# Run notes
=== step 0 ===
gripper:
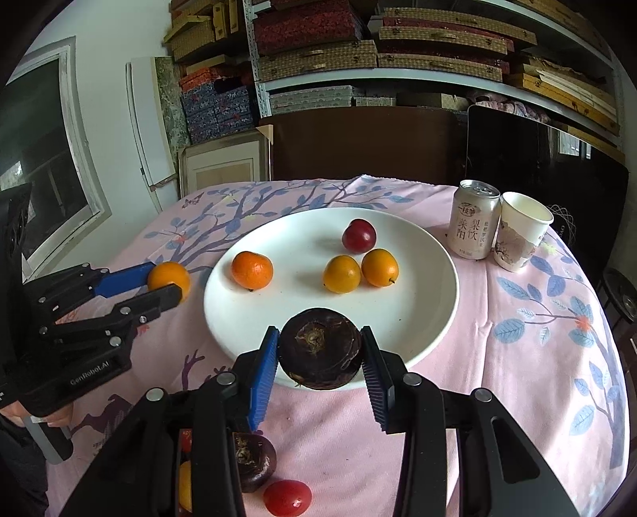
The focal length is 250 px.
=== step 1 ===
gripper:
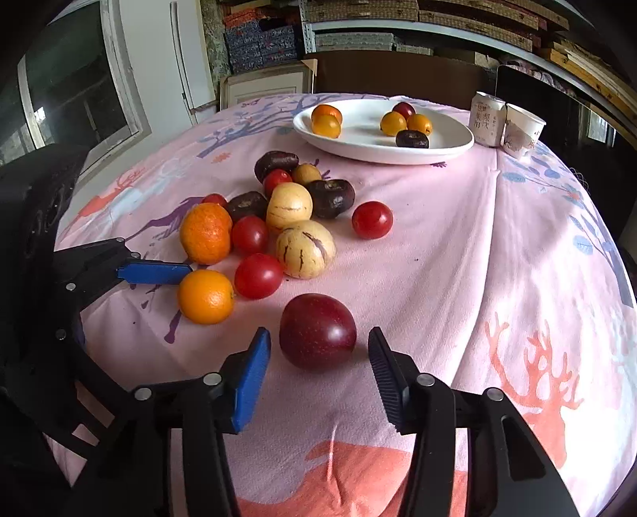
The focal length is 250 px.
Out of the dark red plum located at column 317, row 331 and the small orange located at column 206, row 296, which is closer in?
That would be the dark red plum.
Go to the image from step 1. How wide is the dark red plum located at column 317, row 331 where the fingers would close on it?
The dark red plum located at column 317, row 331: about 1.5 in.
